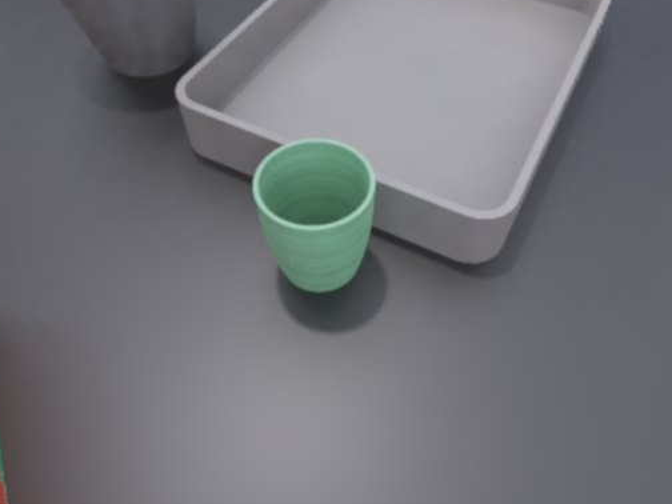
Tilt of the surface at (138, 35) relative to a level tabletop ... 77°
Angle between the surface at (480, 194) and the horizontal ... 0°
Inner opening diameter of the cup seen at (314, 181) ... 5 cm
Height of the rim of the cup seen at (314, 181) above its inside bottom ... 5 cm
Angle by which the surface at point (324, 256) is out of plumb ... 3°
